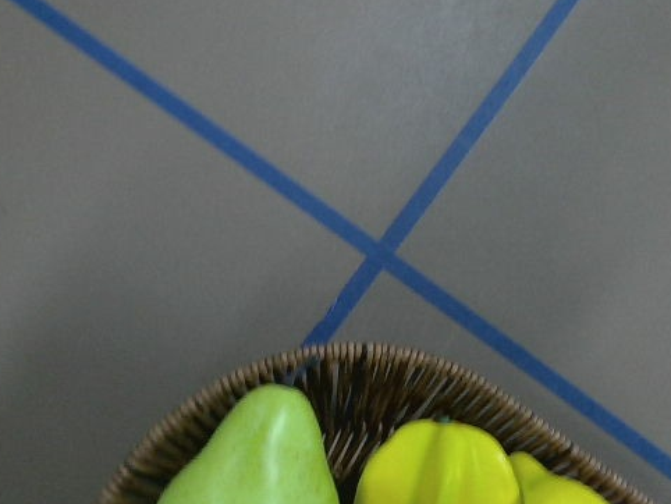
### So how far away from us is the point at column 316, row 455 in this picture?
I'd estimate 24.5 centimeters.

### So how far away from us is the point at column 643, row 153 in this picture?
I'd estimate 36.7 centimeters.

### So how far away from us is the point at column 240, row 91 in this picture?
I'd estimate 34.1 centimeters.

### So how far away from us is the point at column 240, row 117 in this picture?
I'd estimate 33.8 centimeters.

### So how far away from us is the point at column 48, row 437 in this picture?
I'd estimate 30.2 centimeters.

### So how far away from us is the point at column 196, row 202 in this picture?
I'd estimate 32.9 centimeters.

